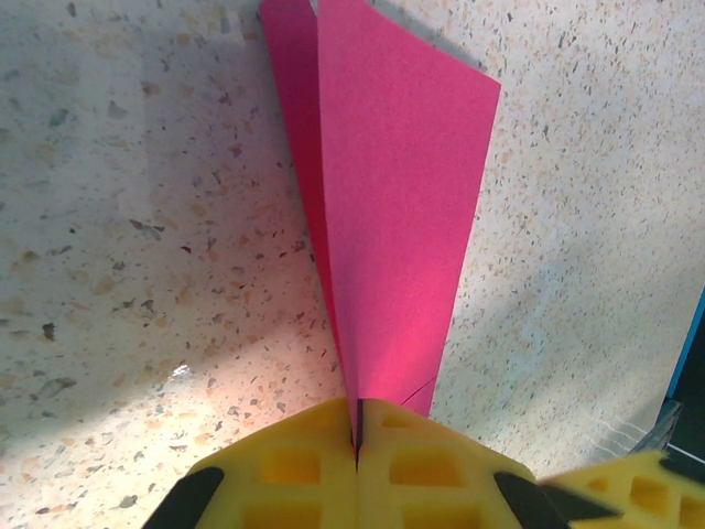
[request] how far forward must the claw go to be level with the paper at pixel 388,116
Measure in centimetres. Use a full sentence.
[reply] In the pointing direction, the distance still to close between the jaws and the paper at pixel 388,116 is 4.8 centimetres.
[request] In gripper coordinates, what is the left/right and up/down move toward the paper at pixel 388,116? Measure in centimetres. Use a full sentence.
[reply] The sideways and vertical offset from the gripper's axis to the paper at pixel 388,116 is 0.7 centimetres to the right and 5.7 centimetres up.
